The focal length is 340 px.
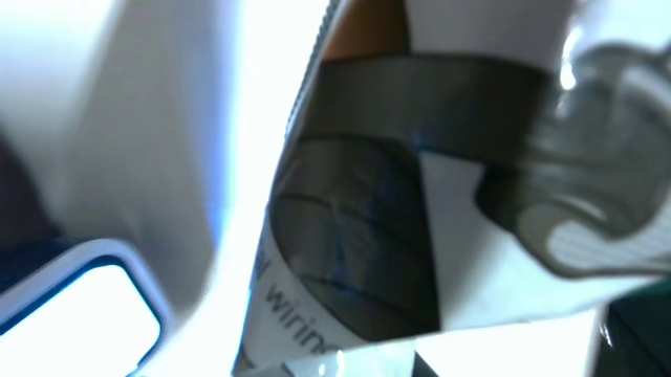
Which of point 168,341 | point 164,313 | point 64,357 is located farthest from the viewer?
point 168,341

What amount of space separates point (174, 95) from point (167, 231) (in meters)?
0.09

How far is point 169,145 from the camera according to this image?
0.636 feet

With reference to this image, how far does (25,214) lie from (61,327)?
107 mm

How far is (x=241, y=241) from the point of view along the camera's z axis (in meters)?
0.22

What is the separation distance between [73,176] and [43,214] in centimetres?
4.4

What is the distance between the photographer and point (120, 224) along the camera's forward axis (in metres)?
0.22

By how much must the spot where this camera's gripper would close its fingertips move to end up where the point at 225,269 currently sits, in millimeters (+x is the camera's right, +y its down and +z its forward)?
(-72, 21, 135)

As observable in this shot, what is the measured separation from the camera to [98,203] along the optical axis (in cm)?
21.7

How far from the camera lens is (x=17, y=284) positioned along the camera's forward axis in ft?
0.47

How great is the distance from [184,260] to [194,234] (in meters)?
0.03

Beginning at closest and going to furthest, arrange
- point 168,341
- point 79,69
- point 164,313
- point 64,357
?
point 64,357 < point 79,69 < point 164,313 < point 168,341

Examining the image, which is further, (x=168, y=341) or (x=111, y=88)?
(x=168, y=341)

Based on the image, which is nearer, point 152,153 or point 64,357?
point 64,357

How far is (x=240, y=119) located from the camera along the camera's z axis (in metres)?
0.19

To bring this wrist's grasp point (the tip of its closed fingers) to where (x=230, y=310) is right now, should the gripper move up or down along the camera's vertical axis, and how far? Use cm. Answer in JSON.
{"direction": "down", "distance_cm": 5.5}

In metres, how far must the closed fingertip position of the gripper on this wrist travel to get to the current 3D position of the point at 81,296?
0.14

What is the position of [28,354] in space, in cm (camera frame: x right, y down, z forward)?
(-12.9, 7.1, 14.4)

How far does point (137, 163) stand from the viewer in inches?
7.91

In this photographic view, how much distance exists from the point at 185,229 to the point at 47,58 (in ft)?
0.39

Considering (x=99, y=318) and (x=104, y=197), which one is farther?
(x=104, y=197)

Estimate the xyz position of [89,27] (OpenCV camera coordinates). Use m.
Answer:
(-0.123, -0.081, 0.171)

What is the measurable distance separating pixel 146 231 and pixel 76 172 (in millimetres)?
55

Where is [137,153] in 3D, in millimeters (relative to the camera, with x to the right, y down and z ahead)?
(-114, -20, 198)

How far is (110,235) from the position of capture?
227 mm

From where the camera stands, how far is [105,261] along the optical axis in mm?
172
